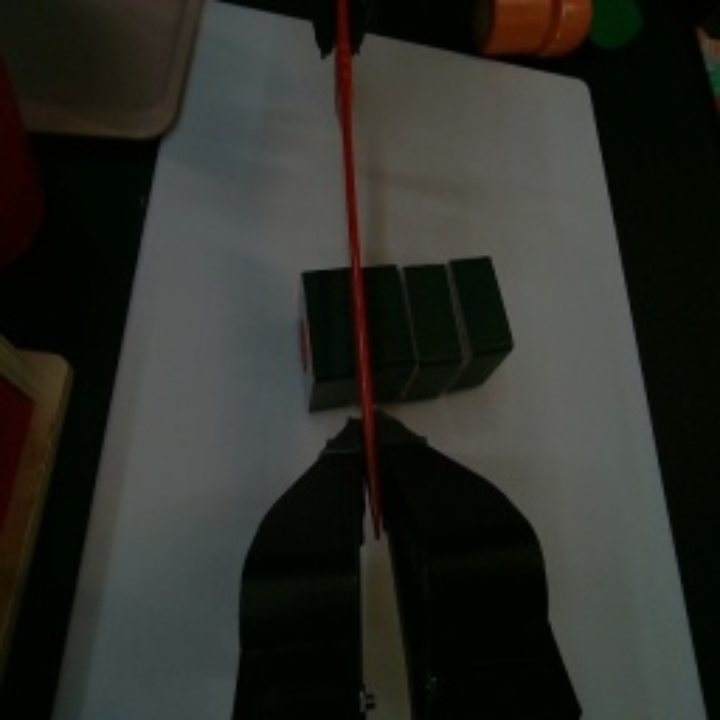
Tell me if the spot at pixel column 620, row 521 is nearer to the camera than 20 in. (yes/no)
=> Yes.
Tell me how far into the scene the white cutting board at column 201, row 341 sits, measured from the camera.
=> ~7.7 in.
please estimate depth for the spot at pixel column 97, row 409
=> ~7.1 in.
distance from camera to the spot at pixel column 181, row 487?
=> ~6.9 in.
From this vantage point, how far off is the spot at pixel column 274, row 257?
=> ~8.3 in.
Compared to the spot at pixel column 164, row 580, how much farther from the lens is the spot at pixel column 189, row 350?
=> ~1.1 in.
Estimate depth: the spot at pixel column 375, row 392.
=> ~7.2 in.
